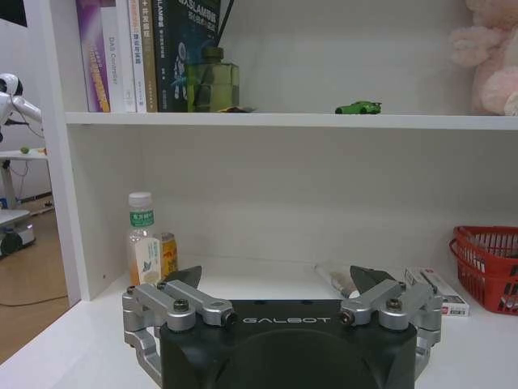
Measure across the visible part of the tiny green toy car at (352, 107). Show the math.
True span ≈ 7.3 cm
Edge pixels: (338, 107), (380, 107)
Span in the image = 380 − 338 = 42 px
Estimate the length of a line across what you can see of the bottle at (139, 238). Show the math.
True span ≈ 5.2 cm
Edge pixels: (128, 238), (157, 238)
Span in the image = 157 − 128 = 29 px
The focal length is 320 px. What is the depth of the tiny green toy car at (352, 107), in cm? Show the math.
Distance from the camera = focal length × true span ÷ span in the image = 320 × 7.3 ÷ 42 = 55.6 cm
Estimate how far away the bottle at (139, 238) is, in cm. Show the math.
Distance from the camera = focal length × true span ÷ span in the image = 320 × 5.2 ÷ 29 = 57.4 cm
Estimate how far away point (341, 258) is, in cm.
75.5
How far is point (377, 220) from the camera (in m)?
0.721
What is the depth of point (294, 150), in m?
0.710
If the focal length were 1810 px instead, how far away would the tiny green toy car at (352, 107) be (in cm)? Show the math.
Distance from the camera = focal length × true span ÷ span in the image = 1810 × 7.3 ÷ 42 = 314.6 cm
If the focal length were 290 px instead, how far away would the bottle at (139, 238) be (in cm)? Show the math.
Distance from the camera = focal length × true span ÷ span in the image = 290 × 5.2 ÷ 29 = 52.0 cm
